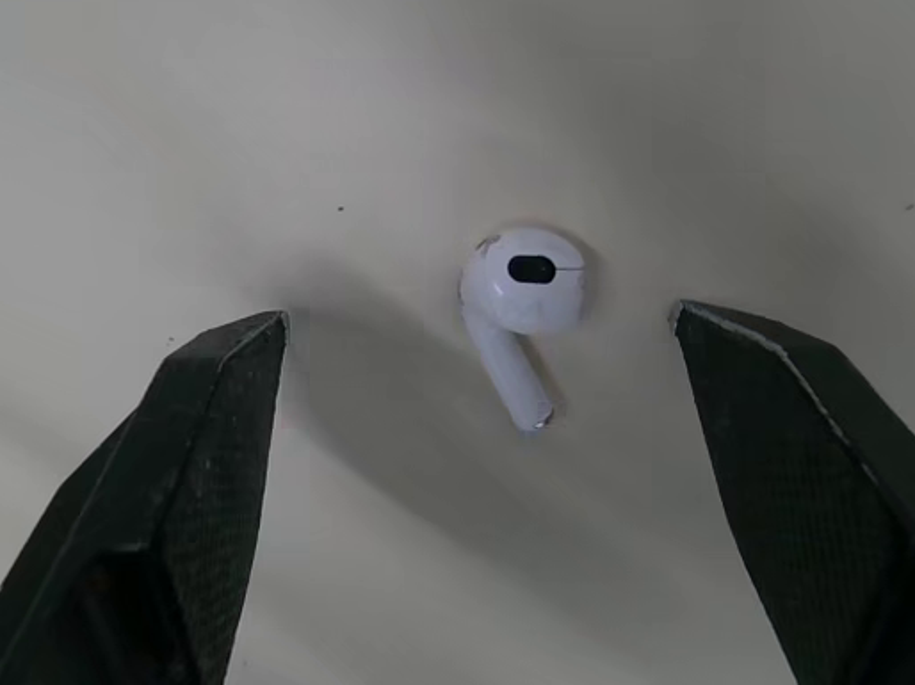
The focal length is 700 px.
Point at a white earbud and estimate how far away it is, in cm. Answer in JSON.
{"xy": [518, 298], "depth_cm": 9.7}
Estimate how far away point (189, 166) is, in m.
0.100
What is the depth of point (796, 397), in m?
0.070
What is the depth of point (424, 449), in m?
0.111
